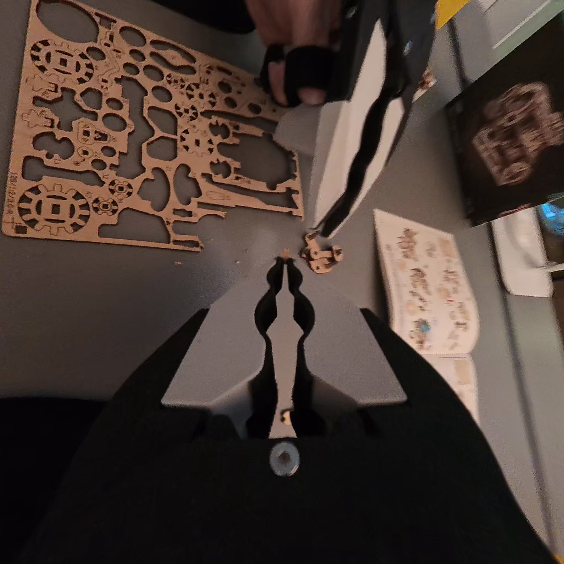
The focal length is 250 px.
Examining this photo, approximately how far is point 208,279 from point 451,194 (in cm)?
35.7

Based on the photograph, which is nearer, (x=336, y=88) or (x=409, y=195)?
(x=336, y=88)

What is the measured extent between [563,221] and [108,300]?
366.4 centimetres

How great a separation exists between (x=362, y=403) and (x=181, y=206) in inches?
6.51

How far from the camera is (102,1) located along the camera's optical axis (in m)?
0.182

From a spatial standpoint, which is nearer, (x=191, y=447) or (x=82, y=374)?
(x=191, y=447)

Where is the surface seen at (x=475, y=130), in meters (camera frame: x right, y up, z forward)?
(0.271, 0.211, 0.347)

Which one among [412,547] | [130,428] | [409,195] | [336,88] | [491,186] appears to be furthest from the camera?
[491,186]

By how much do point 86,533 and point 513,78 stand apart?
510 mm

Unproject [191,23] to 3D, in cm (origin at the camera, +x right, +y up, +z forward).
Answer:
(-7.4, 21.2, 21.1)

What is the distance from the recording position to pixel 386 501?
0.044 metres

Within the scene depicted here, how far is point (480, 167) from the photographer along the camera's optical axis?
342 millimetres

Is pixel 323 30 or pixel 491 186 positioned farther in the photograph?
pixel 491 186

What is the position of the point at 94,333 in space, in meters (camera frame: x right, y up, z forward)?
(-0.104, -0.029, 0.145)

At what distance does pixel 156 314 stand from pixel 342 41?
0.178 m

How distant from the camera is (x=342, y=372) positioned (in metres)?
0.071

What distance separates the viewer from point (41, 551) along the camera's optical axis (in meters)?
0.043

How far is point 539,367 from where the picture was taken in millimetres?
373

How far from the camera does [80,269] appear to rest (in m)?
0.148

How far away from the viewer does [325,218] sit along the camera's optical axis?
155 mm

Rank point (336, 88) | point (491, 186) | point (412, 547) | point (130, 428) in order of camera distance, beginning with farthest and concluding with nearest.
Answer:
1. point (491, 186)
2. point (336, 88)
3. point (130, 428)
4. point (412, 547)

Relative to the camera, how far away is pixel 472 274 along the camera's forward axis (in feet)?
1.102

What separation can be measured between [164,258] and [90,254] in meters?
0.039
